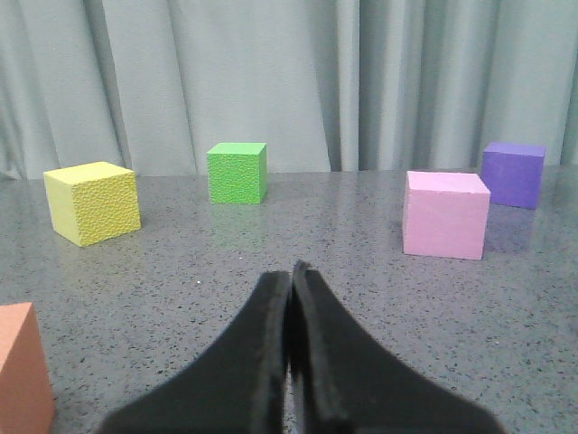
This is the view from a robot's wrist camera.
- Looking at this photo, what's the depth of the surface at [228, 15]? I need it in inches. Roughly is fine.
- approximately 23 inches
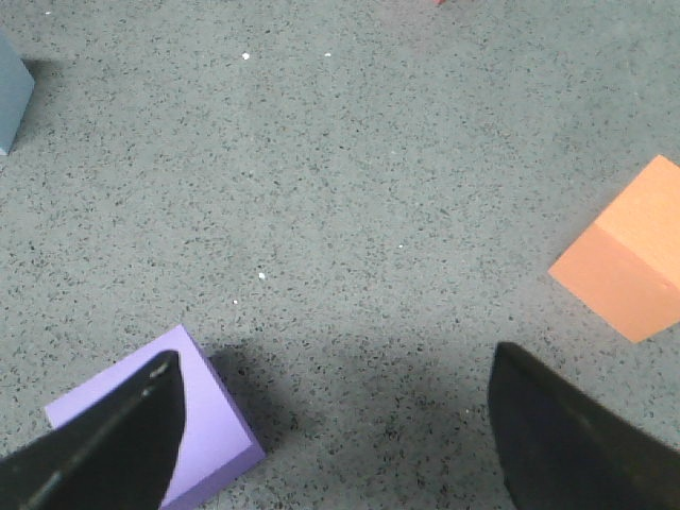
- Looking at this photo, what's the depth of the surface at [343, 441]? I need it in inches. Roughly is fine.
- approximately 10 inches
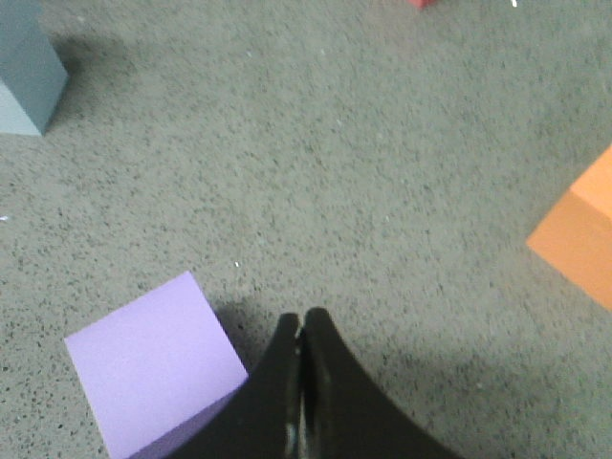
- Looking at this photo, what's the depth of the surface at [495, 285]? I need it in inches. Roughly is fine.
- approximately 11 inches
